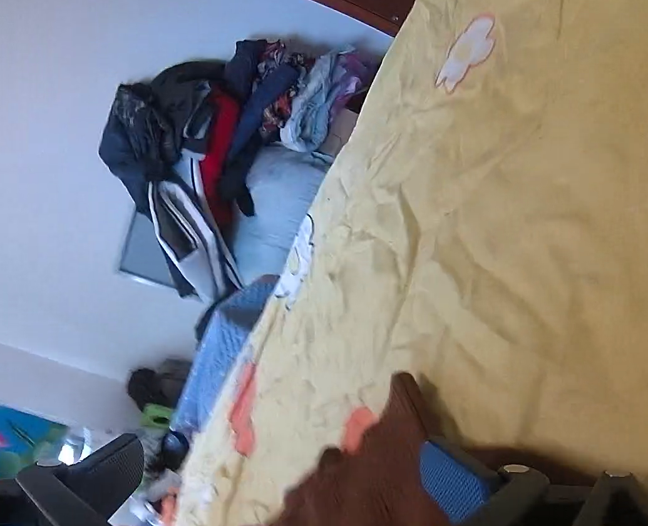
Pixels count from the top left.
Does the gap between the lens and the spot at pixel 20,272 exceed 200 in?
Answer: no
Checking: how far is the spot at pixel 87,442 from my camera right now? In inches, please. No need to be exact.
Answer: approx. 94 in
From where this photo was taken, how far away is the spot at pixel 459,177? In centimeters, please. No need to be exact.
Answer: approx. 25 cm
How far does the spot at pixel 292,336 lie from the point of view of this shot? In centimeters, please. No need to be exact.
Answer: approx. 45 cm
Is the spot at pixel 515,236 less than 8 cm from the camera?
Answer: no
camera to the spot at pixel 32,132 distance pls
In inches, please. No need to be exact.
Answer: approx. 82 in
